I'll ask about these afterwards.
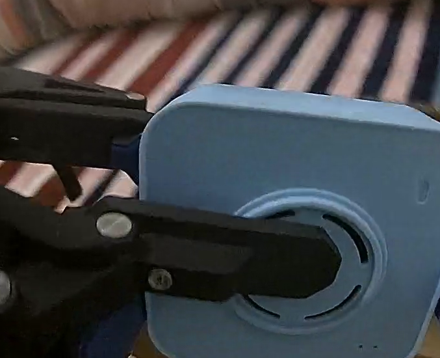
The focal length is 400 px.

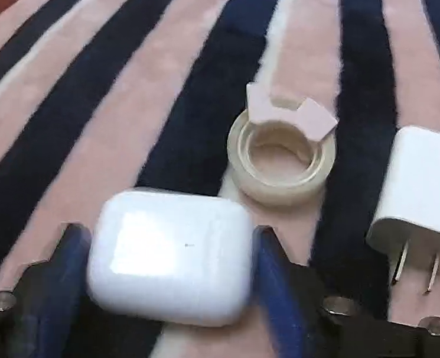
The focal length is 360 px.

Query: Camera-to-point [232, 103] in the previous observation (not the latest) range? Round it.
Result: 3 inches
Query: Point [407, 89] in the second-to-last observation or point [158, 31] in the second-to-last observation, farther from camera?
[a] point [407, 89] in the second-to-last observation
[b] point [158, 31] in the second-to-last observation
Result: [b] point [158, 31] in the second-to-last observation
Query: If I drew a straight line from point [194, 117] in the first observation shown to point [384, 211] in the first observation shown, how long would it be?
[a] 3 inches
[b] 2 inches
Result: [b] 2 inches
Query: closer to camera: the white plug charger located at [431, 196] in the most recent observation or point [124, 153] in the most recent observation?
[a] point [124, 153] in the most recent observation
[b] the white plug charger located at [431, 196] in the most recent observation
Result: [b] the white plug charger located at [431, 196] in the most recent observation
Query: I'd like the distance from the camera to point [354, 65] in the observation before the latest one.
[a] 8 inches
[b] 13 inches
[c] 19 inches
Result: [c] 19 inches
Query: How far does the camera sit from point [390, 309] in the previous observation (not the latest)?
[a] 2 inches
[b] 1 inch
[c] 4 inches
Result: [c] 4 inches
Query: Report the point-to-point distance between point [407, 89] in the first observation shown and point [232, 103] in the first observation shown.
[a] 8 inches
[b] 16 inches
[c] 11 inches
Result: [b] 16 inches
